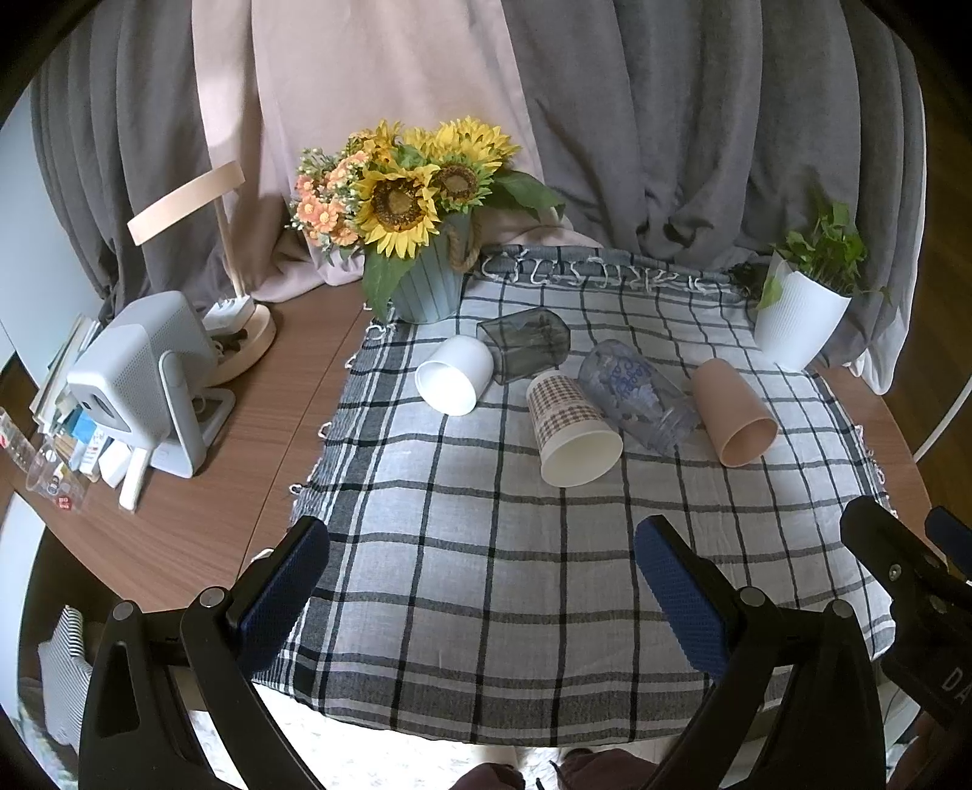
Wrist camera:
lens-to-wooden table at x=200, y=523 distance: 12.3 inches
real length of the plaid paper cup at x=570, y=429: 4.0 inches
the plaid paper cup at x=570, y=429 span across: 2.4 inches
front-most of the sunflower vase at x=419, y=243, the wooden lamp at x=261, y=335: The sunflower vase
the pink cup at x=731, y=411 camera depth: 12.0 inches
